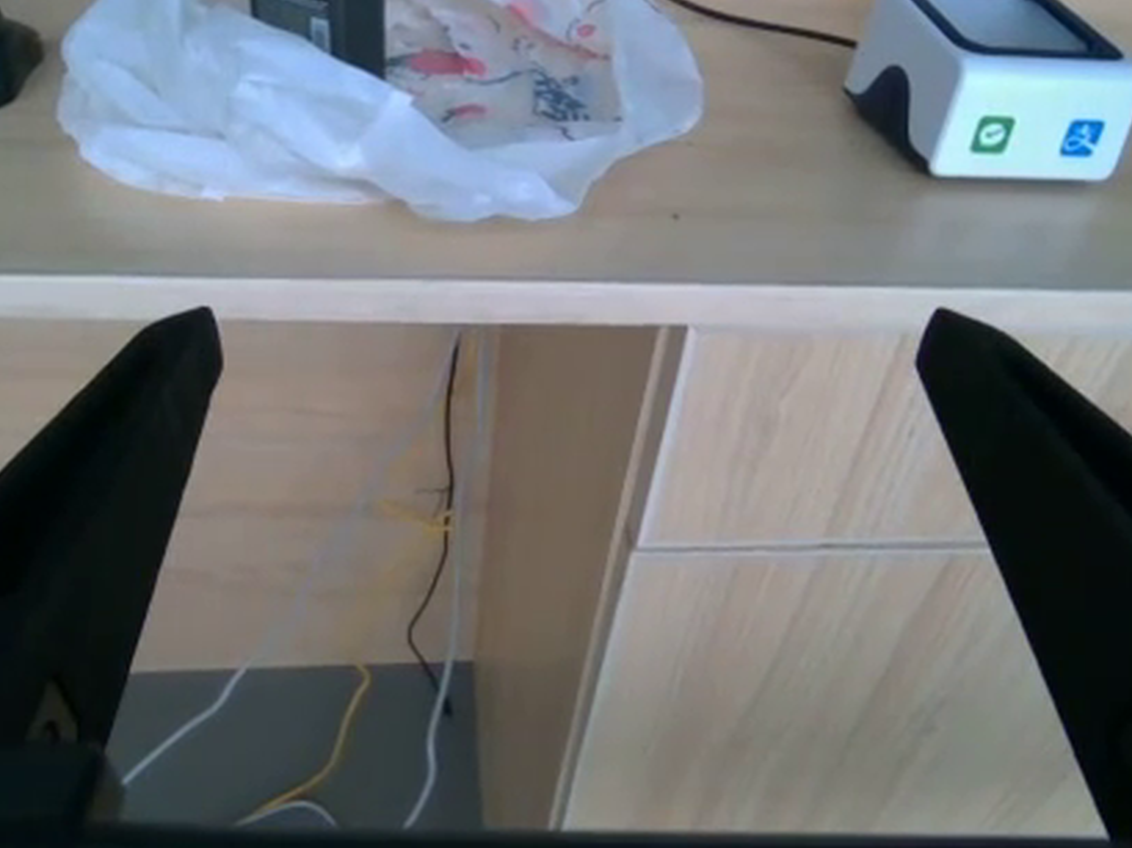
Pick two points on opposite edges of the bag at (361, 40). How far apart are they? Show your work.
True size: about 30.2 cm
Opposite edges: (64, 40), (683, 40)
Size in pixels = 683 - 64 = 619 px
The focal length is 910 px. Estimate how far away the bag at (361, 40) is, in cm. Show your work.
Depth = focal length * true size / size in pixels = 910 * 30.2 / 619 = 44.4 cm
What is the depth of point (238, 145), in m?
0.345
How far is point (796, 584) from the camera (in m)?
0.468
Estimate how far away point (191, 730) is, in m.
1.163
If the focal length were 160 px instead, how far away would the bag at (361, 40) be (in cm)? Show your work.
Depth = focal length * true size / size in pixels = 160 * 30.2 / 619 = 7.8 cm
